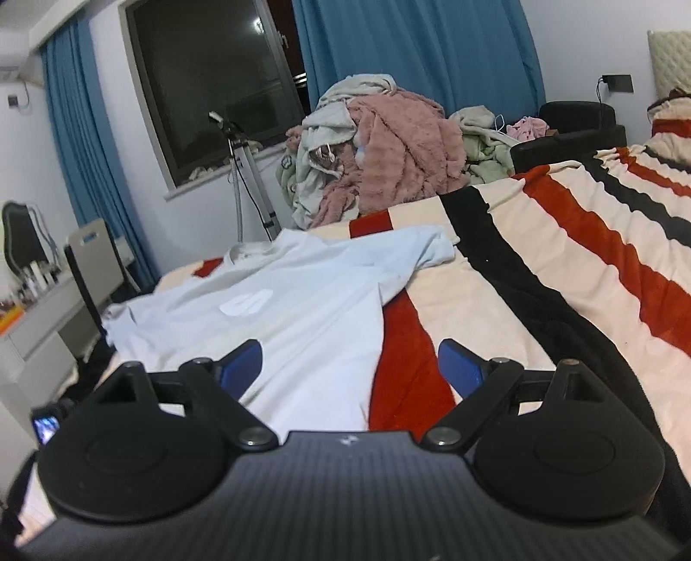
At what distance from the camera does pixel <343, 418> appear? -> Somewhere near 28.4 centimeters.
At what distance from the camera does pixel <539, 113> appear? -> Somewhere near 152.5 centimeters.
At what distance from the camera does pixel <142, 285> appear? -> Somewhere near 175.1 centimeters.
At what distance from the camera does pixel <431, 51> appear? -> Somewhere near 142.3 centimeters.
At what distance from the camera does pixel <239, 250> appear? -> Somewhere near 68.4 centimeters.
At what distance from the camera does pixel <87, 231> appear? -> Somewhere near 110.7 centimeters.
